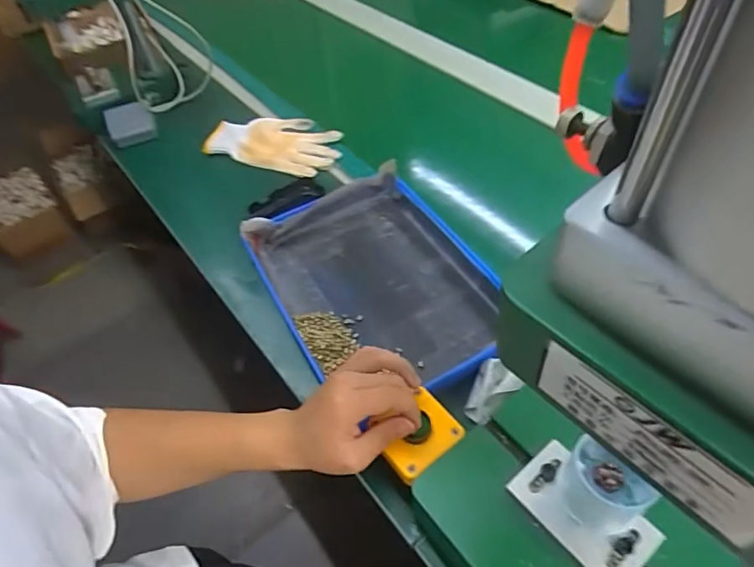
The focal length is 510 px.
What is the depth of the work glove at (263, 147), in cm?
83.0
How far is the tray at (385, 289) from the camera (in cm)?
60.9
